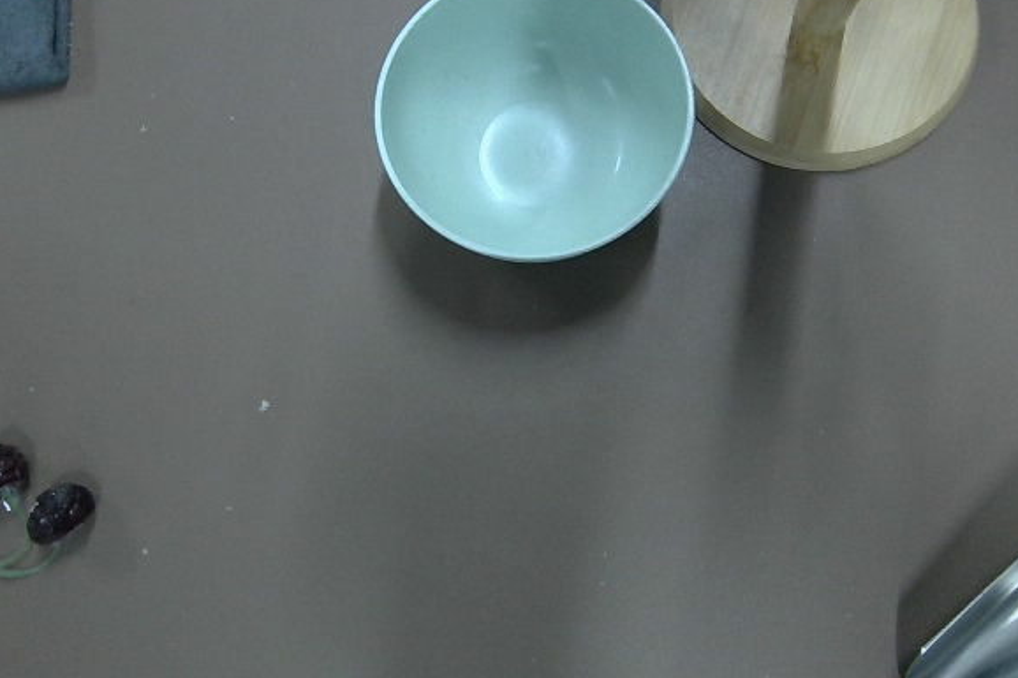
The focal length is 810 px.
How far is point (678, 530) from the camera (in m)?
0.356
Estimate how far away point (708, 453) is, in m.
0.362
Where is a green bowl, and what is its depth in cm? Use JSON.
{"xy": [536, 104], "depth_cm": 38.9}
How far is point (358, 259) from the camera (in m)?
0.391
